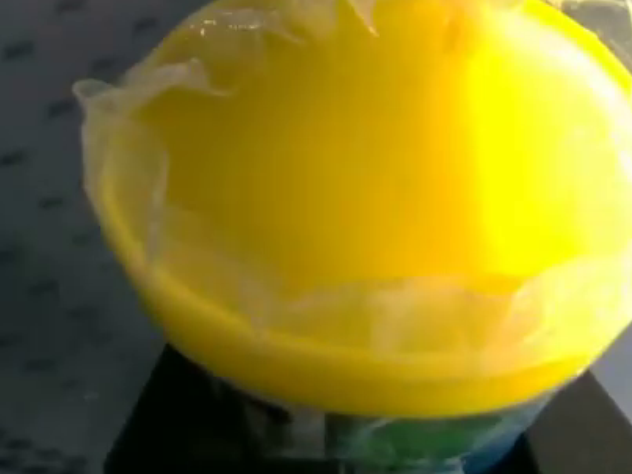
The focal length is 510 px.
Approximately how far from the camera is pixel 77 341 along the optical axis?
233 mm

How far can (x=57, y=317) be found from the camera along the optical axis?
21.9cm

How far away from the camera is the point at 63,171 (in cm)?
20.1

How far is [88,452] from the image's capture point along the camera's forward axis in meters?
0.26

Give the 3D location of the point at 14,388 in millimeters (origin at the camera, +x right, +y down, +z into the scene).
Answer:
(-122, 62, 210)

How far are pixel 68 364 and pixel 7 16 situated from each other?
0.476ft

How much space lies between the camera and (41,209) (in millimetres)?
198

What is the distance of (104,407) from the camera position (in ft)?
0.86

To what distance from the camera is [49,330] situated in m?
0.22

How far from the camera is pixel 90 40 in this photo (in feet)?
0.64

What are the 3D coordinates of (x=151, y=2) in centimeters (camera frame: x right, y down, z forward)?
(-6.8, -9.7, 21.6)

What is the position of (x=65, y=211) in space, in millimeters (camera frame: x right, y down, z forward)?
(-100, -10, 206)

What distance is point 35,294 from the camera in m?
0.20
